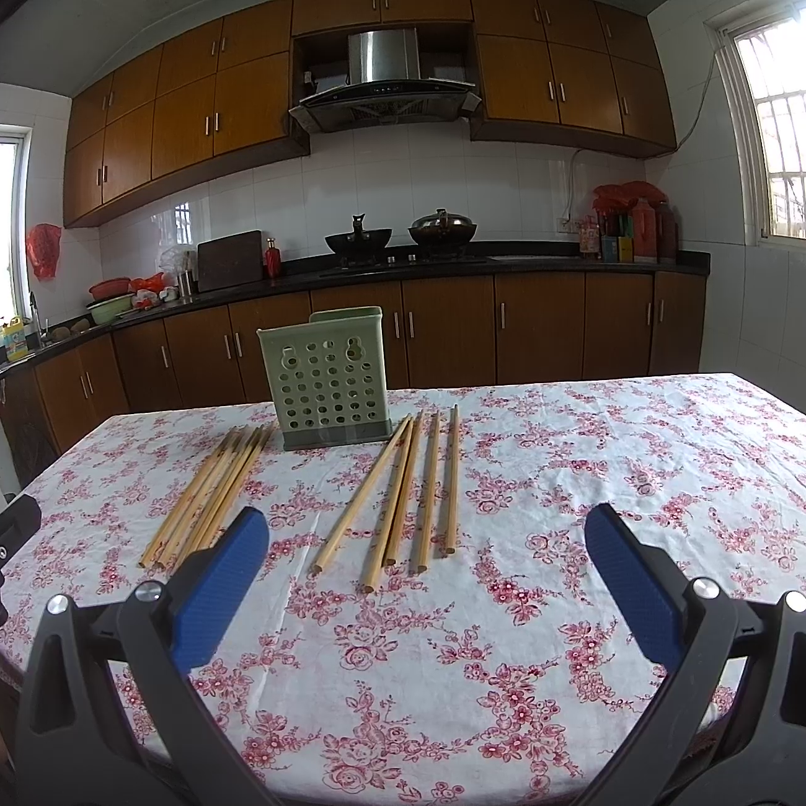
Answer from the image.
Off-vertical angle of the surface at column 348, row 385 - 4 deg
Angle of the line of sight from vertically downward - 67 deg
